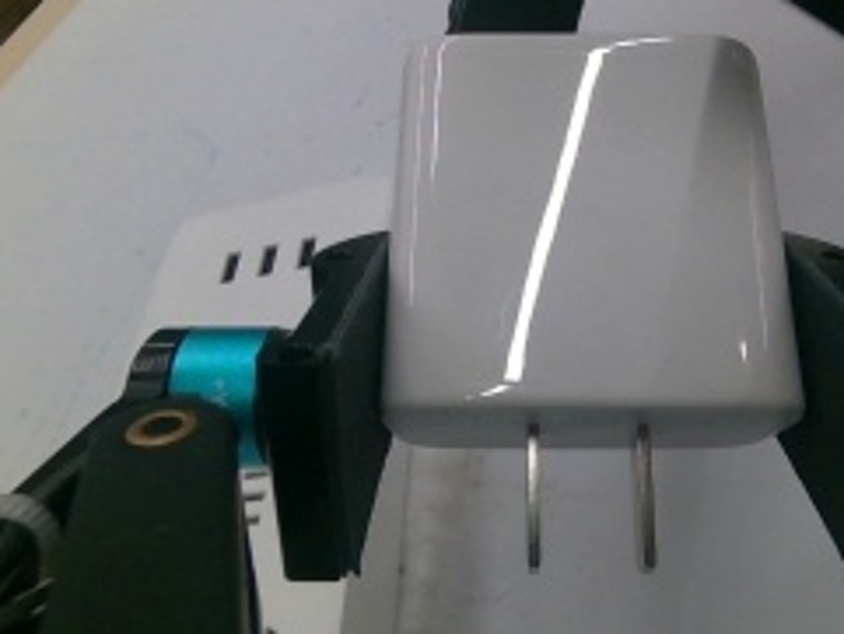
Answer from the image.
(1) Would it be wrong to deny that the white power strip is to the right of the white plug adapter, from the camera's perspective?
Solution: no
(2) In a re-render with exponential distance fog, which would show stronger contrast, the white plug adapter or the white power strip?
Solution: the white plug adapter
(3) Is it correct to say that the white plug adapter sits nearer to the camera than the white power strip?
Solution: yes
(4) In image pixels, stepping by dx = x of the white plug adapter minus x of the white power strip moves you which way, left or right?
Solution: right
